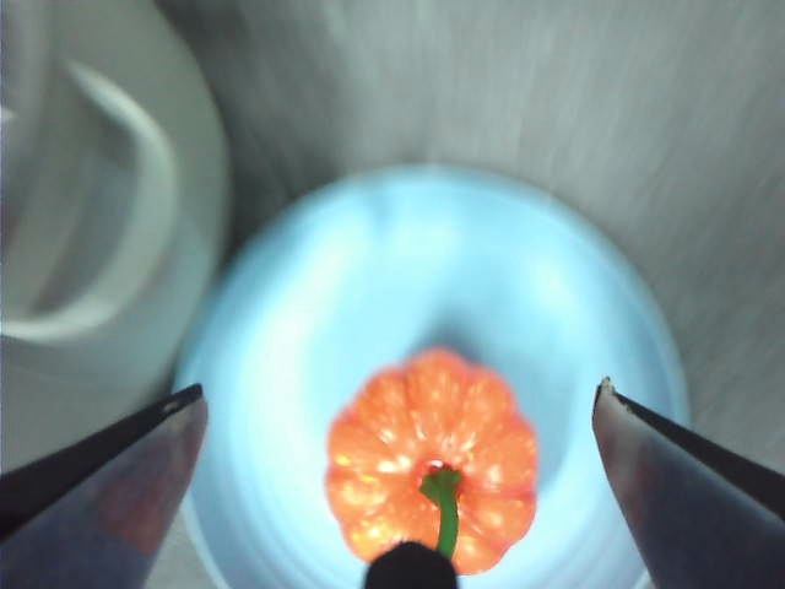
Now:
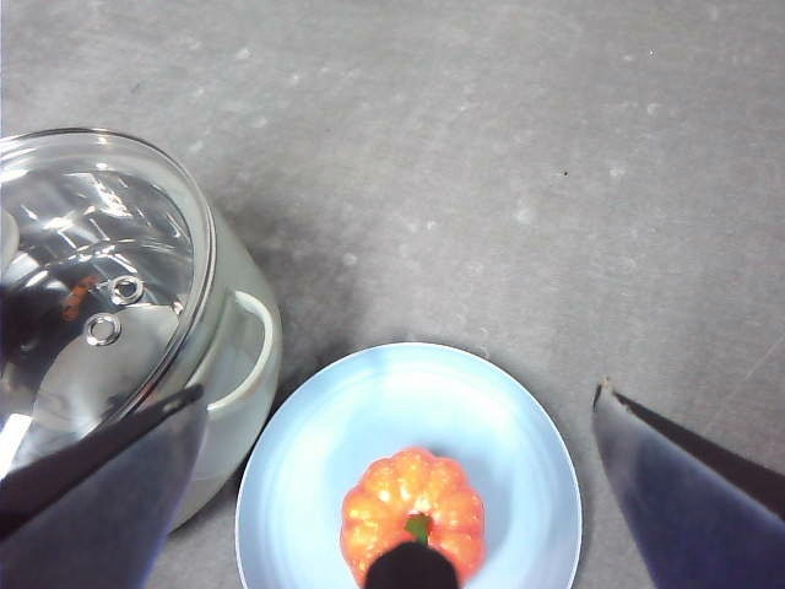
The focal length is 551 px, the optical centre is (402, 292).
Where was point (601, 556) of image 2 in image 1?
hidden
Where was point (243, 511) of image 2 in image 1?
hidden
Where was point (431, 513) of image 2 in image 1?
[462, 466]
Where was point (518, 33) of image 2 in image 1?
out of view
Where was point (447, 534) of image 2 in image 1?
[485, 499]
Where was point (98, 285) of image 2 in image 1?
out of view
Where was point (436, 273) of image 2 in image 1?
[475, 49]
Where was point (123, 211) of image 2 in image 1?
out of view
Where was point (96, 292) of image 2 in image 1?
out of view
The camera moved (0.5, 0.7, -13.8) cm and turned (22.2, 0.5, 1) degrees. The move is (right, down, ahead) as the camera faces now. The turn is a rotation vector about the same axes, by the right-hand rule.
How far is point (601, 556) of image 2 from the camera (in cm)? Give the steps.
In image 1: hidden, so can't triangulate
Depth ≈ 31.9 cm
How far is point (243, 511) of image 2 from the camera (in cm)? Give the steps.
In image 1: hidden, so can't triangulate
Depth ≈ 33.1 cm
